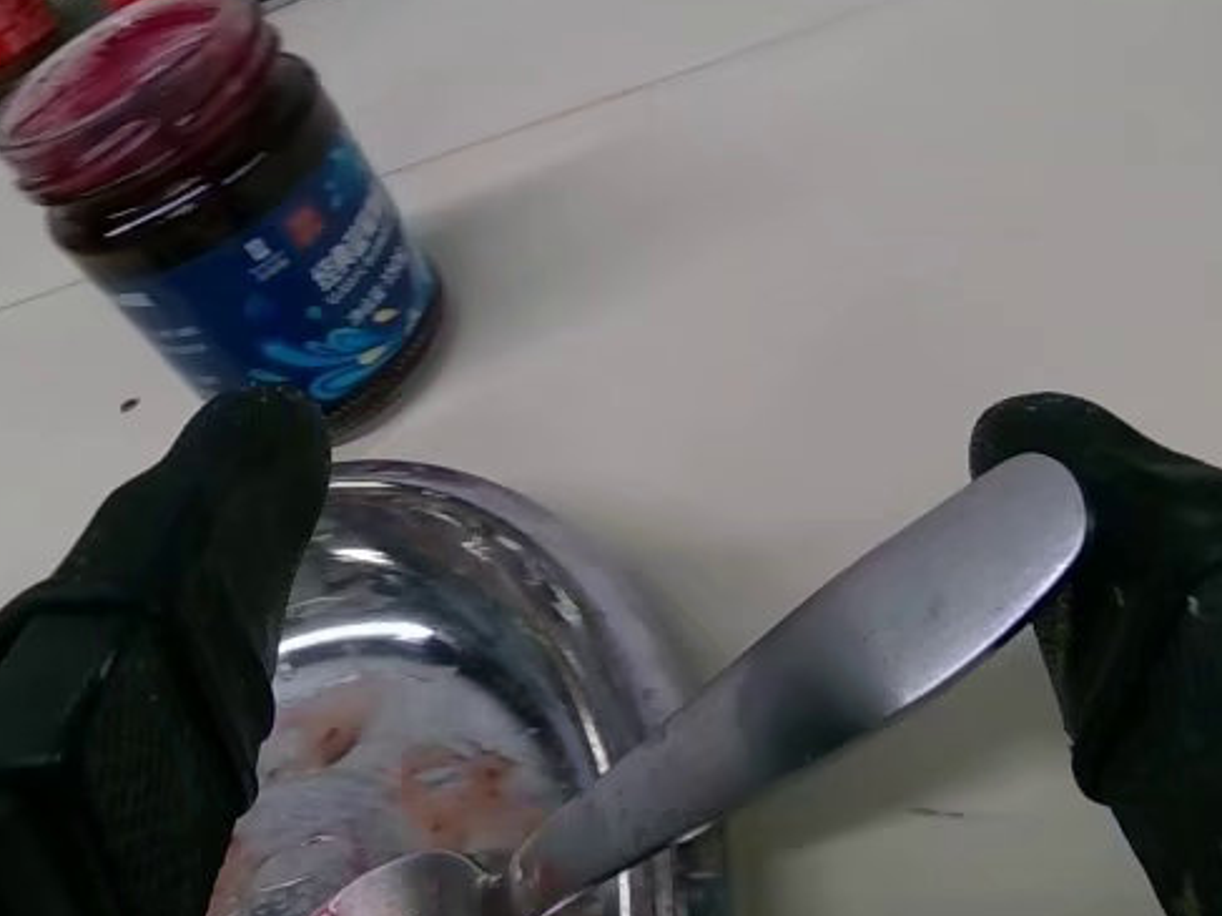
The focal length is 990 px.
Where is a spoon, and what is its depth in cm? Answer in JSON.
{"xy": [944, 591], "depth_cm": 7.6}
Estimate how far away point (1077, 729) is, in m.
0.081
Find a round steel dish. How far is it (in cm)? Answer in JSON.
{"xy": [470, 666], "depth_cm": 15.1}
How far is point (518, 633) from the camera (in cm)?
14.0
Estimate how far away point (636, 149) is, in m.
0.243
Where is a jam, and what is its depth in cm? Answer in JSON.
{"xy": [186, 151], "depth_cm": 16.8}
